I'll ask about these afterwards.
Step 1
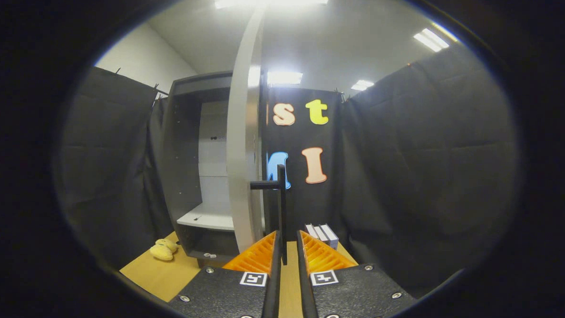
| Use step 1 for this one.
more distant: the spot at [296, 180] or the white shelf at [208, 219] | the spot at [296, 180] |
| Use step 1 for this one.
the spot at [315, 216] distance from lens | 112 cm |
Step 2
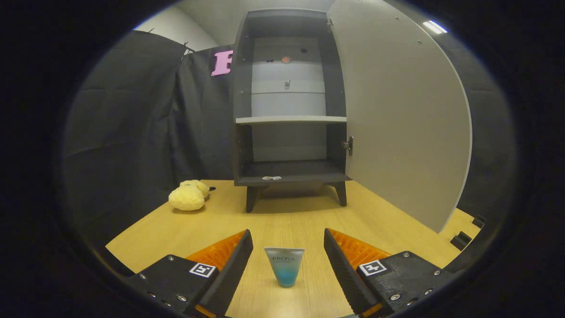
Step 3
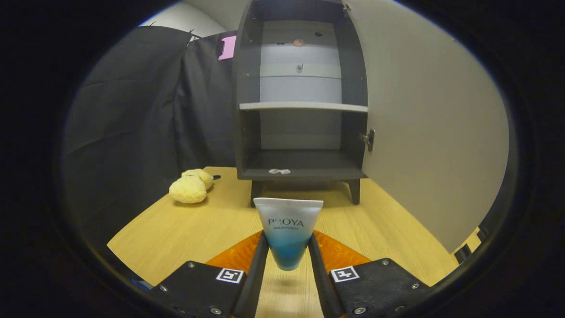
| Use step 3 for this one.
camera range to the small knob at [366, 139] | 33 cm |
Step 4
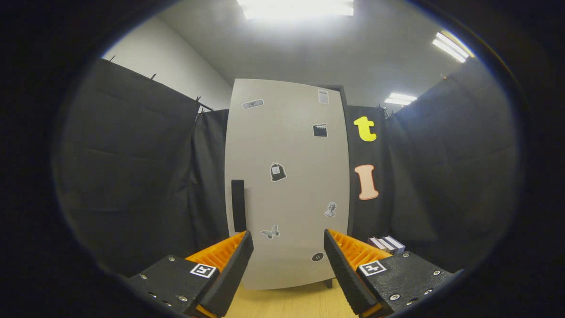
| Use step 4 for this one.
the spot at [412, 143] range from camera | 84 cm |
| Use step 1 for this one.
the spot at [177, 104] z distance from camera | 48 cm |
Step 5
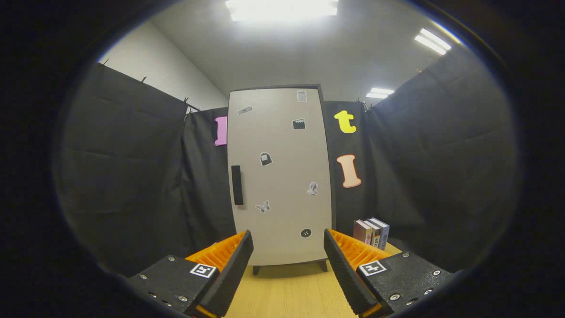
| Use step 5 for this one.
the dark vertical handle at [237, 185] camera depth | 45 cm |
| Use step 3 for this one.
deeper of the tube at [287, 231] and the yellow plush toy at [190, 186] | the yellow plush toy |
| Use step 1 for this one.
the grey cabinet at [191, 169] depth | 63 cm |
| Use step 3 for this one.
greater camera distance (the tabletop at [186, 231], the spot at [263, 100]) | the spot at [263, 100] |
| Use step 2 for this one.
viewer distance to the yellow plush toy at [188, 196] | 43 cm |
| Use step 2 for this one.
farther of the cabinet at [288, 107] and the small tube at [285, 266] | the cabinet |
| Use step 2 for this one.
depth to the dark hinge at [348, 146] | 40 cm |
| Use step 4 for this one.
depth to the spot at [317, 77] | 224 cm |
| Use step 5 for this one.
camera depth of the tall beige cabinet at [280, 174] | 47 cm |
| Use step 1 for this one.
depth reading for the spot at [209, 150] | 72 cm |
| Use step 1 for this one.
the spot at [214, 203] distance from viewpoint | 69 cm |
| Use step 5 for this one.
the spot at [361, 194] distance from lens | 113 cm |
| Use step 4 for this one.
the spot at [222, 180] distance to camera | 110 cm |
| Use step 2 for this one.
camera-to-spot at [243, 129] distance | 50 cm |
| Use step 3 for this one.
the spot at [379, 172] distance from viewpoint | 29 cm |
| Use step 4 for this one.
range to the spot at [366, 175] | 106 cm |
